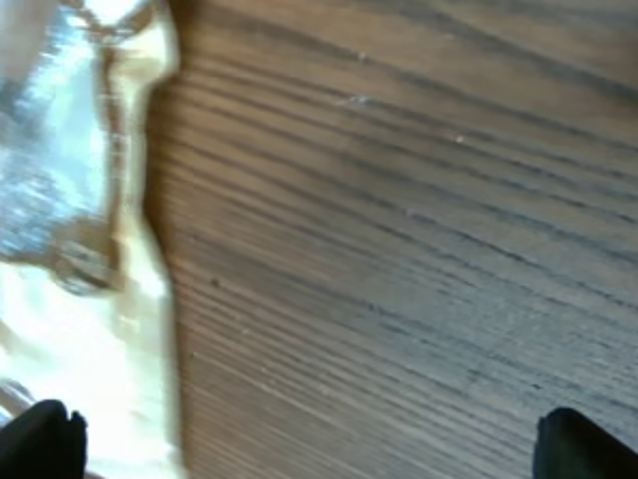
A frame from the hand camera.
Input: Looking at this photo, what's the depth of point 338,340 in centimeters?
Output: 17.9 centimeters
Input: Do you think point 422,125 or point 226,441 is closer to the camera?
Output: point 422,125
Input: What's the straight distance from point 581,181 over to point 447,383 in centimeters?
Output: 6.1 centimeters
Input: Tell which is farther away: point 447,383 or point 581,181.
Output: point 447,383
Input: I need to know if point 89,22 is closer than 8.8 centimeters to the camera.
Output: no
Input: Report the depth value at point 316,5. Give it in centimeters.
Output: 14.3 centimeters
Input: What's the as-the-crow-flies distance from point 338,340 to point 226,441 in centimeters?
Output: 6.3 centimeters
